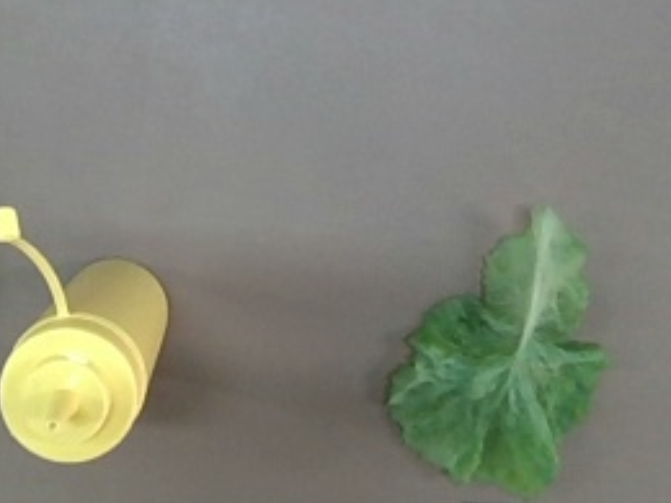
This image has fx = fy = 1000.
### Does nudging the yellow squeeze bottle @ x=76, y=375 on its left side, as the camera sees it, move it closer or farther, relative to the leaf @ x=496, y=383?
closer

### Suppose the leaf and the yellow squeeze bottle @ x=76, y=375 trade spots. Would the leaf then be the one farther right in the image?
no

